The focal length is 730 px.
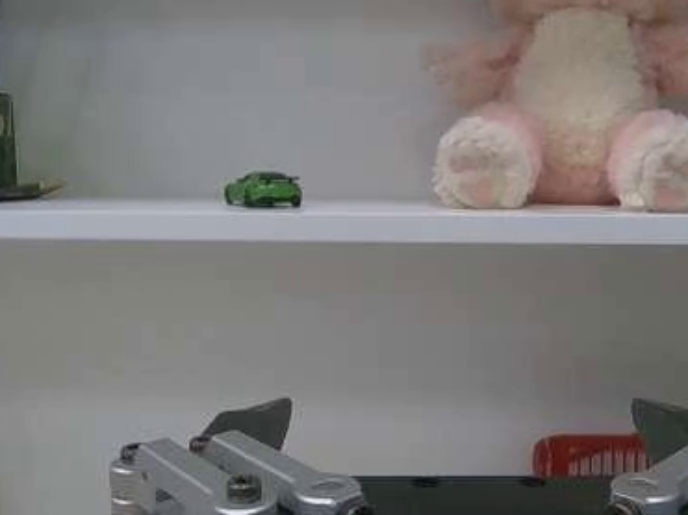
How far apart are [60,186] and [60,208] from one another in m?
0.16

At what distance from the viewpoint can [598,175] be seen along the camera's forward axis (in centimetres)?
51.8

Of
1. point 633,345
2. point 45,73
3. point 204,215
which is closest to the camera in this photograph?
point 204,215

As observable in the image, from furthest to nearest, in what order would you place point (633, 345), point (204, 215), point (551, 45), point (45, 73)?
point (45, 73), point (633, 345), point (551, 45), point (204, 215)

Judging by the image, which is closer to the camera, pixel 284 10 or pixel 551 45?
pixel 551 45

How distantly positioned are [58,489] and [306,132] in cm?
45.4

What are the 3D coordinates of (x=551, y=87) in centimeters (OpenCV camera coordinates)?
(15.5, -12.7, 53.0)

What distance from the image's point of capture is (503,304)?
69.0 centimetres

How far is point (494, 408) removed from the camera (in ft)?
2.31

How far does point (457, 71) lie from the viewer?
0.57 metres

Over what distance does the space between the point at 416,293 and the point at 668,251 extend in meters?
0.24

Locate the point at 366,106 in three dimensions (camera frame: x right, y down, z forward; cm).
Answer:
(2.2, -14.2, 68.5)

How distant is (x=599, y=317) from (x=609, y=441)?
120mm

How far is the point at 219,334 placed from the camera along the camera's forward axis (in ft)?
2.43

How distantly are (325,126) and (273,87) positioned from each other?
61 millimetres

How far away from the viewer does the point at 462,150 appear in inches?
18.77

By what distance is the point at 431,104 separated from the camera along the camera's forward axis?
67.4 centimetres

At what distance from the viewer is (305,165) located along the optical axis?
0.70 metres

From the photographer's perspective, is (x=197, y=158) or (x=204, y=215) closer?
(x=204, y=215)

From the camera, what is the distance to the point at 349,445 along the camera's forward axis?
2.414 feet

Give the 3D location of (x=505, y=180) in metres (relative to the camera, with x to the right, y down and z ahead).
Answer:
(0.108, -0.051, 0.476)

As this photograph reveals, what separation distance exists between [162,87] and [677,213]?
19.33 inches

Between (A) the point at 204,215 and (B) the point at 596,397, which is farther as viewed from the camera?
(B) the point at 596,397
